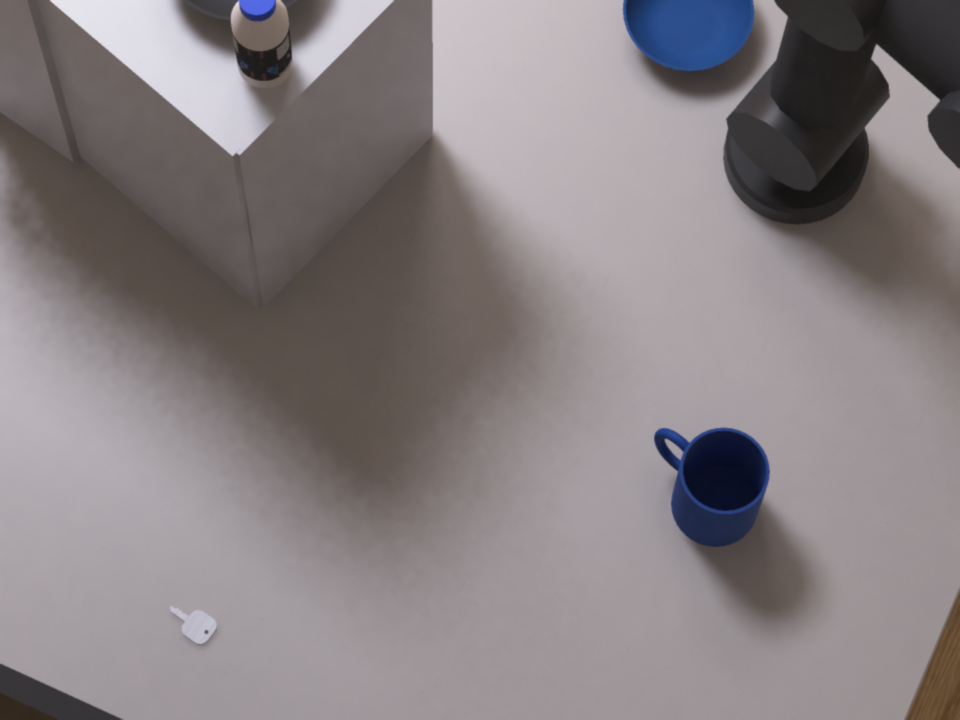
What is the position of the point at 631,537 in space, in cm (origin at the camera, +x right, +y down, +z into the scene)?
(14.1, 16.5, 297.6)

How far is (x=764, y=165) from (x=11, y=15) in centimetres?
71.7

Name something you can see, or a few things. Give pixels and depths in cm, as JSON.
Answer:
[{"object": "key", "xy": [196, 625], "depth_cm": 294.0}]

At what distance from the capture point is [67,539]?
296.8cm

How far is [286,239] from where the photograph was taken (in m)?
2.953

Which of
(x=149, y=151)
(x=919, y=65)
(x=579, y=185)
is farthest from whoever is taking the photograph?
(x=579, y=185)

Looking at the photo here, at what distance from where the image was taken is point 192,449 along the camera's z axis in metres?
2.998

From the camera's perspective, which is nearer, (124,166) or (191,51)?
(191,51)

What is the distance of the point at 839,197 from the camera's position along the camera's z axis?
305.0cm

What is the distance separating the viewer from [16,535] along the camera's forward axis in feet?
9.741

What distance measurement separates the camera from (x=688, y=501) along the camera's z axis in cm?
288.6

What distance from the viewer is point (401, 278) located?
3.055 m

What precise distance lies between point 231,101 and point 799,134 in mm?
548

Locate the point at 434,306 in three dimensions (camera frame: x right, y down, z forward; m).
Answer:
(-0.043, -0.051, 3.047)

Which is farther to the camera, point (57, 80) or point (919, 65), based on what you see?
point (57, 80)

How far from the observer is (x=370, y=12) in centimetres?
272.6

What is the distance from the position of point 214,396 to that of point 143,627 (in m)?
0.232

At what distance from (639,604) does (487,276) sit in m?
0.352
